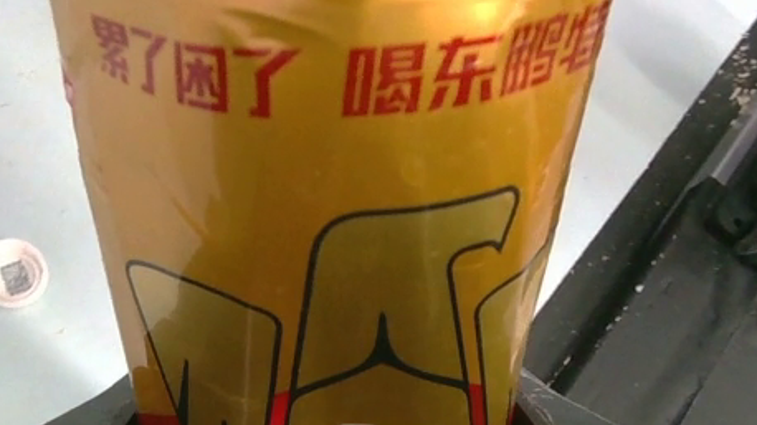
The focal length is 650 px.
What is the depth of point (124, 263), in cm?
7.9
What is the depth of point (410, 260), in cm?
7.2
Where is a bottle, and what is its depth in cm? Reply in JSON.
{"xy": [328, 75], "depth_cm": 5.9}
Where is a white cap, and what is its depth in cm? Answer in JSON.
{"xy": [12, 275], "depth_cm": 30.0}
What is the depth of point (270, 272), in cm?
7.2
